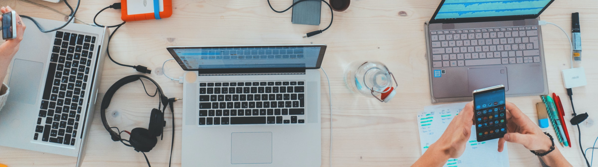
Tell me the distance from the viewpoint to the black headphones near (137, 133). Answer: Approximately 0.863 m.
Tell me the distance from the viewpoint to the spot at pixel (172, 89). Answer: Approximately 0.936 m.
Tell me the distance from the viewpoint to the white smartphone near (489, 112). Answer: Approximately 0.844 m.
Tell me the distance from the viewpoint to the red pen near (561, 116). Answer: Approximately 0.930 m.
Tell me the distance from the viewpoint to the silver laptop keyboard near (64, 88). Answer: Approximately 0.876 m.
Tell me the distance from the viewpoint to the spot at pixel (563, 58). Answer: Approximately 0.956 m.
